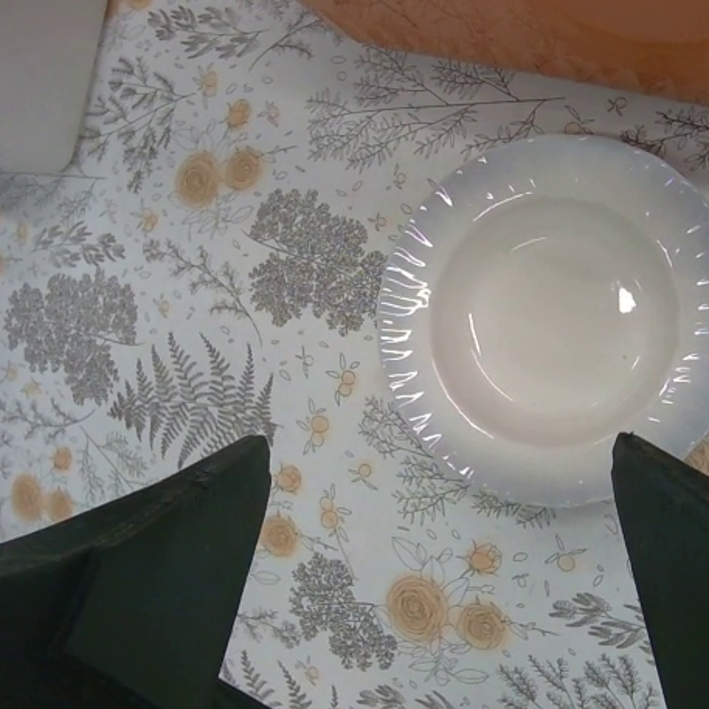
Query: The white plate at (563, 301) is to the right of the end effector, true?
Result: Yes
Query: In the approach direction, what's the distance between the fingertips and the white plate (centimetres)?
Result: Roughly 15.4 centimeters
